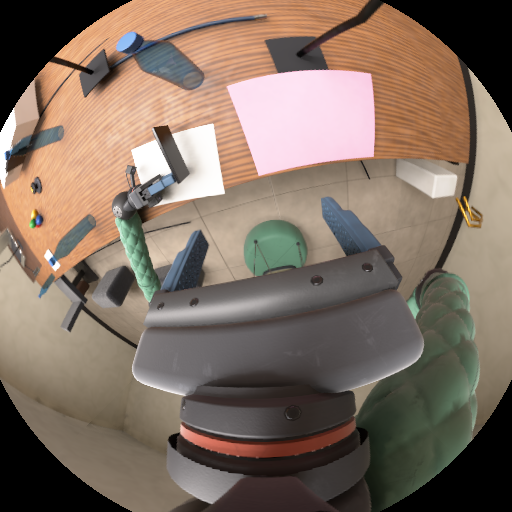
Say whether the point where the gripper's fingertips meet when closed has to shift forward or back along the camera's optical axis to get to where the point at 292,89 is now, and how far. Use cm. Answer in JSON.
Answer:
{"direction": "forward", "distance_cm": 8.9}

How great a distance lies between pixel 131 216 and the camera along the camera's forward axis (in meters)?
0.409

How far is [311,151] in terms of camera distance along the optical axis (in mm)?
365

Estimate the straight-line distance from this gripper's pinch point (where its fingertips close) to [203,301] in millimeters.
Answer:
100

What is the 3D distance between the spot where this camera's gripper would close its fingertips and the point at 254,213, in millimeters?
1198

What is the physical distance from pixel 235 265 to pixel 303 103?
150.4cm

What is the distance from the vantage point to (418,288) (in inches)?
10.60

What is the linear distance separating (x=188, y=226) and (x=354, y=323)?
1489 mm

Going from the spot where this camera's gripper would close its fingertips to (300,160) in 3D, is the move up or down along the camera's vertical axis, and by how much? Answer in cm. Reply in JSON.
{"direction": "up", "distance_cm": 21.7}

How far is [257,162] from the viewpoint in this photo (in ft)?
1.276

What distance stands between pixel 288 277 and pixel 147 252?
0.620 metres

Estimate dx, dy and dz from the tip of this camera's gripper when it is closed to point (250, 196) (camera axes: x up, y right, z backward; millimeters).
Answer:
(410, -45, -1066)

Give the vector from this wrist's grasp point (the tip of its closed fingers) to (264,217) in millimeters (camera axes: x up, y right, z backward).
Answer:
(275, 63, -1183)

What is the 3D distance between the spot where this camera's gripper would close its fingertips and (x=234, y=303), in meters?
0.101

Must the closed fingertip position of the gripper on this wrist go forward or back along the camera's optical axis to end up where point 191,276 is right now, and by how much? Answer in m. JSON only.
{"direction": "back", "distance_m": 0.027}

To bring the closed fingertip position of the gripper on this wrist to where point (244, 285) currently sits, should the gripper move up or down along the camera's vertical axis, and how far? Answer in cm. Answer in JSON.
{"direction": "down", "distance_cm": 4.2}

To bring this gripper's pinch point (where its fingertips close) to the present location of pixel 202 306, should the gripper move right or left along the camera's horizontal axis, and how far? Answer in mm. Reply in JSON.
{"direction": "left", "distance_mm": 26}

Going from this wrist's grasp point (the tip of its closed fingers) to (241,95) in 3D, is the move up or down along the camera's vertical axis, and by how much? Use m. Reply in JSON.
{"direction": "up", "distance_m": 0.312}

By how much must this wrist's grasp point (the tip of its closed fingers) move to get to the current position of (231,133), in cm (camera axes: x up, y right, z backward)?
(27.3, -6.5, -19.6)

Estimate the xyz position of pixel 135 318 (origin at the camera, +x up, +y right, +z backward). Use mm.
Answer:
(-1232, -2375, -2636)
